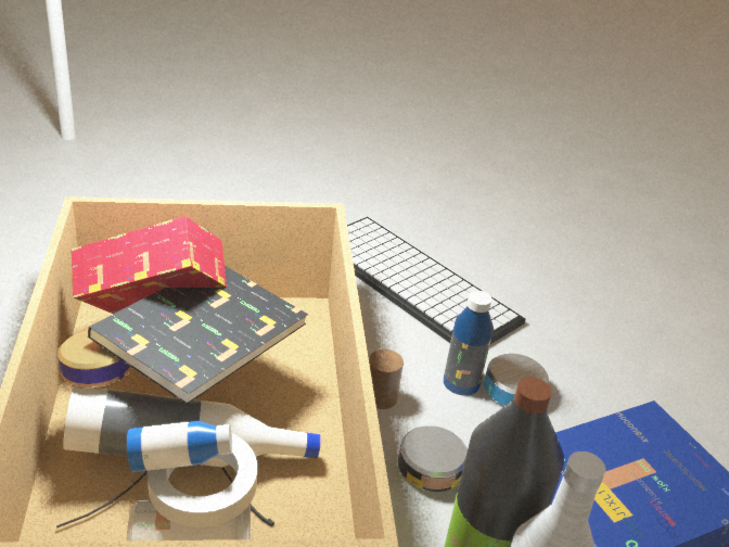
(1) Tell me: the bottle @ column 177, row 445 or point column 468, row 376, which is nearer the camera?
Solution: The bottle @ column 177, row 445
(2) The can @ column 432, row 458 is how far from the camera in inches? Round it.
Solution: Around 42 inches
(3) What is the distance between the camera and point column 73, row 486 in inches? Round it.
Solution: Around 40 inches
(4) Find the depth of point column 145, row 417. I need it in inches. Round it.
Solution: Around 39 inches
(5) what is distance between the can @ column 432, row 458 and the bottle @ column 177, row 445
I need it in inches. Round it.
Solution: Around 13 inches
